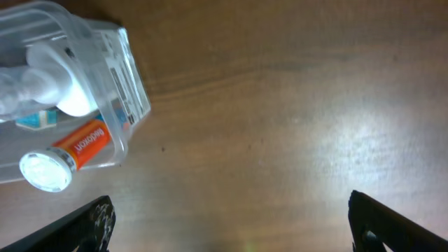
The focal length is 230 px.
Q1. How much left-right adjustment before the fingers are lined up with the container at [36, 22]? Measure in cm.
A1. Left 13.7 centimetres.

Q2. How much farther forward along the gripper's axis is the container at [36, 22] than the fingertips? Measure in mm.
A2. 109 millimetres.

